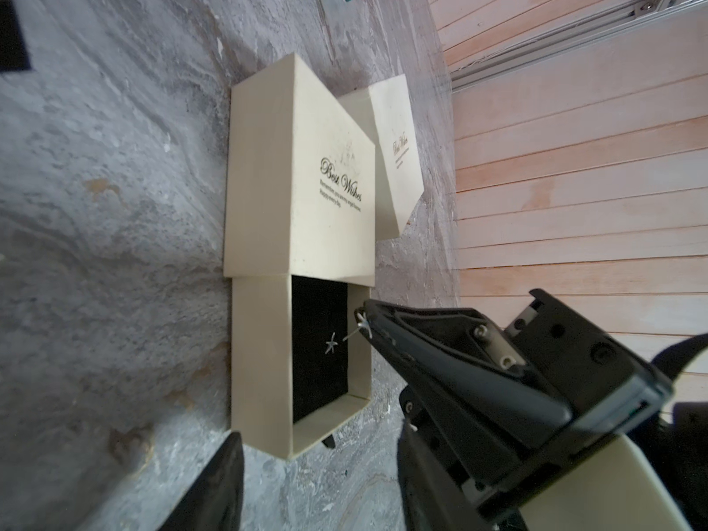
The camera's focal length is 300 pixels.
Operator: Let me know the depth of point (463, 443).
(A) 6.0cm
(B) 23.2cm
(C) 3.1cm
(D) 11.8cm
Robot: (D)
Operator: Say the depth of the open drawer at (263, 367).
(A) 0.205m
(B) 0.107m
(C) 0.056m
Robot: (B)
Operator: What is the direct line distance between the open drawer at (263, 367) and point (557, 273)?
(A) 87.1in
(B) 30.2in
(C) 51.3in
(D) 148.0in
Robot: (B)
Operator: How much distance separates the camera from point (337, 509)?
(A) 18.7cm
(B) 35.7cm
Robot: (A)
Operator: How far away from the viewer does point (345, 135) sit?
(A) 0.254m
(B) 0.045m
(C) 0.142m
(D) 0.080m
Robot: (C)
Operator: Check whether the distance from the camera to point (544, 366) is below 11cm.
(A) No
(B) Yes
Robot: (A)
